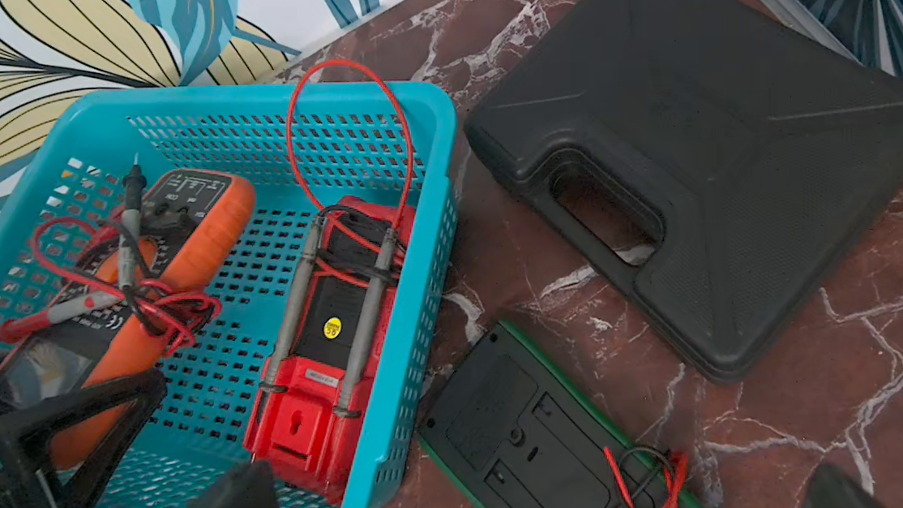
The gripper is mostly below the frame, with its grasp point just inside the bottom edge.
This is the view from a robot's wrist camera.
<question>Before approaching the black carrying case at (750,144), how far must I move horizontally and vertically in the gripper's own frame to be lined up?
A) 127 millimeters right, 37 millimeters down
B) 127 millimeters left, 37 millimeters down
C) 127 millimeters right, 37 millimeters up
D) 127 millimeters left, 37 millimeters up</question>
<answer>A)</answer>
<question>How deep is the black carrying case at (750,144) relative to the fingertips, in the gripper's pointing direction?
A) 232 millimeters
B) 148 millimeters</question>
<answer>A)</answer>
